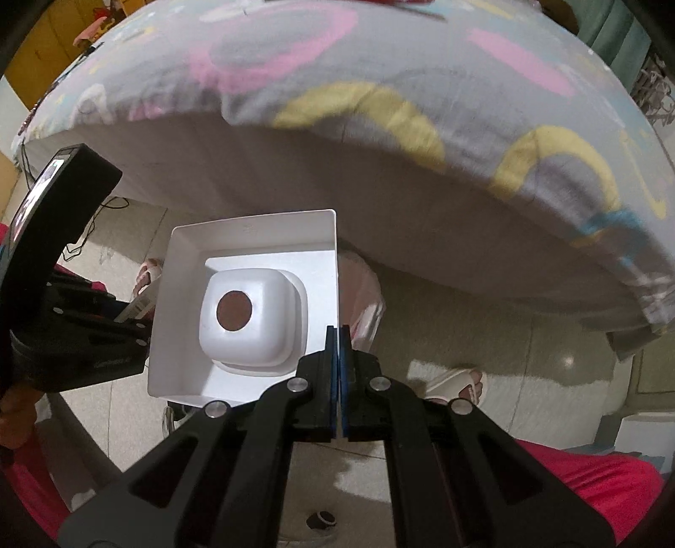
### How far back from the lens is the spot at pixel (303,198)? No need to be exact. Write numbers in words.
twenty-one centimetres

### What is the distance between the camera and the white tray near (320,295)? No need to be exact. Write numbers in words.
sixteen centimetres

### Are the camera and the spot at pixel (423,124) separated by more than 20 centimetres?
nope

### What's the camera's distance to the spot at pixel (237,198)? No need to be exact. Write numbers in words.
twenty-five centimetres

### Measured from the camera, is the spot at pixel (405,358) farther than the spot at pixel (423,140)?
yep

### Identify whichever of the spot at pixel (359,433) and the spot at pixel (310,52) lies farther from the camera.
the spot at pixel (310,52)

